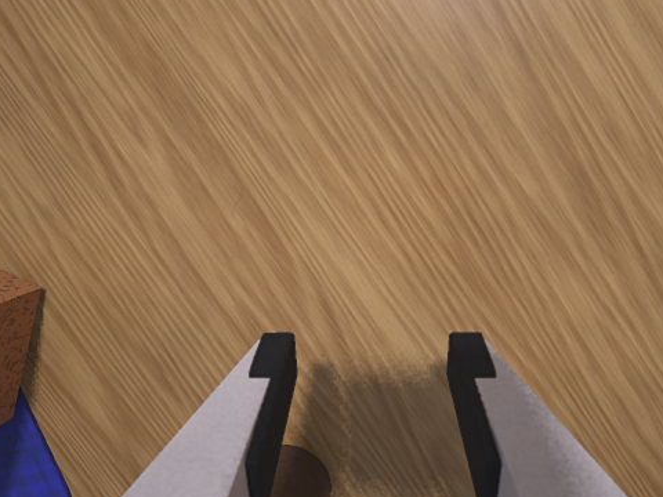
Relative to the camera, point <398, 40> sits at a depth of 14.6 centimetres.
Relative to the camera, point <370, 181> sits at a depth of 15.9 centimetres.
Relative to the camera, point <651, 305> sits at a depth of 14.8 centimetres.
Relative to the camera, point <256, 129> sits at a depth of 16.4 centimetres.
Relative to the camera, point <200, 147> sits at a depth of 17.0 centimetres.
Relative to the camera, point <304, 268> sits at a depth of 17.2 centimetres.
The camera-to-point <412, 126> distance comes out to 15.1 centimetres.
